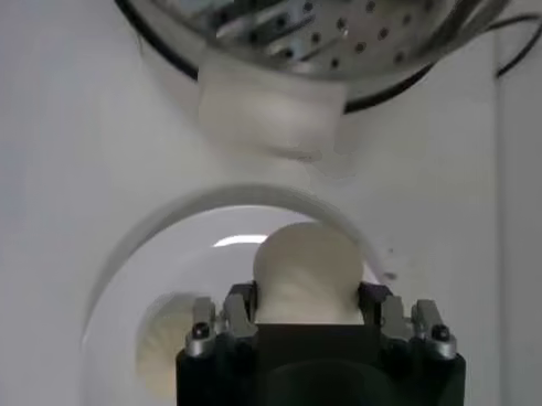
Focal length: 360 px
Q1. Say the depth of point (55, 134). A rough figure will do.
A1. About 37 centimetres

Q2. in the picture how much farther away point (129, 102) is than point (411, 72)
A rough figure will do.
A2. About 18 centimetres

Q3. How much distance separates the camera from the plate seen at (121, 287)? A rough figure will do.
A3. About 35 centimetres

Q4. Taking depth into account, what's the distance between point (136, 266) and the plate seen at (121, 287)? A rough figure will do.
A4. About 2 centimetres

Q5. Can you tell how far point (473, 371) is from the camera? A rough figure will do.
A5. About 43 centimetres

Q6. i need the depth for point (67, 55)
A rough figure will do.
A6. About 38 centimetres

